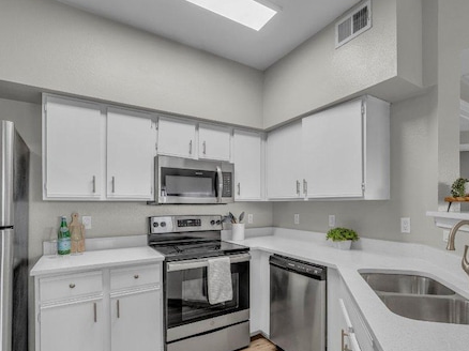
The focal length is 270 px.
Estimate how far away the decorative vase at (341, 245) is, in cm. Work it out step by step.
Edges: (330, 241), (352, 241)
Real size ≈ 20.4 cm
Apparent size = 352 - 330 = 22 px
Depth = focal length · real size / apparent size = 270 · 20.4 / 22 = 250.4 cm
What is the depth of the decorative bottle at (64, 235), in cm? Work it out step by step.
Edges: (64, 216), (64, 255)
Real size ≈ 31.2 cm
Apparent size = 255 - 216 = 39 px
Depth = focal length · real size / apparent size = 270 · 31.2 / 39 = 216.0 cm
